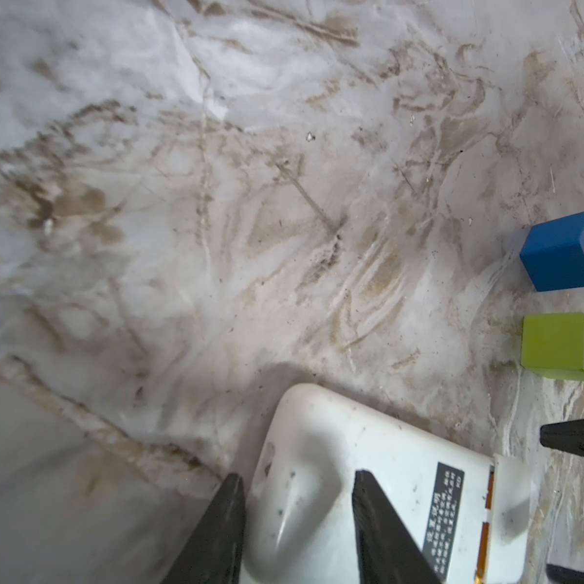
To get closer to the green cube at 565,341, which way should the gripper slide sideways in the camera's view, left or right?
right
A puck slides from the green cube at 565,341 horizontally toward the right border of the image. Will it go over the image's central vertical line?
no
